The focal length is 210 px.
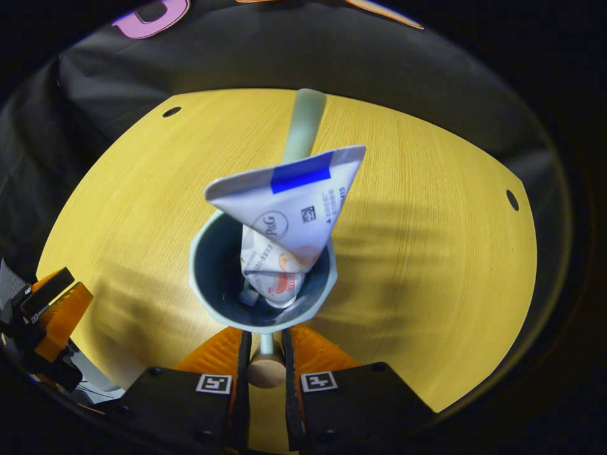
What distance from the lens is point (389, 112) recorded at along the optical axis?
0.336m

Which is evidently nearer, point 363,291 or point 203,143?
point 363,291

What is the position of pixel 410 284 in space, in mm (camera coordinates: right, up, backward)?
(121, -68, -196)

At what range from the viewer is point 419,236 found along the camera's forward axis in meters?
0.219

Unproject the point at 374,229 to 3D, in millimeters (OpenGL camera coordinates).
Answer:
(81, -2, -222)

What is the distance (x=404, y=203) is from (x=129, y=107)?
2.693 feet

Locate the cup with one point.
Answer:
[205,284]

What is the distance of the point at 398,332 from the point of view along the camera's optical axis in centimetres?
17.3

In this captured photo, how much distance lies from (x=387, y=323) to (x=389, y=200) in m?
0.161

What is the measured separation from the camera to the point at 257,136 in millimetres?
285

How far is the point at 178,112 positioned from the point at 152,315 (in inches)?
18.88

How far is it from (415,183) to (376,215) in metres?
0.095

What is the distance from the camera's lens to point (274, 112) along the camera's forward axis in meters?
0.317

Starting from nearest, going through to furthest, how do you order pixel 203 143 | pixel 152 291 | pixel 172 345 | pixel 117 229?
pixel 172 345 < pixel 152 291 < pixel 117 229 < pixel 203 143

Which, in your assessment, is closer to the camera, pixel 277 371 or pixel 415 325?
pixel 277 371

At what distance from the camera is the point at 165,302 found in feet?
0.578

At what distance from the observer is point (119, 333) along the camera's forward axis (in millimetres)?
146

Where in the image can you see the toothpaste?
[293, 203]

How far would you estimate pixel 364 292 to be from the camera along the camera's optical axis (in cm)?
19.2
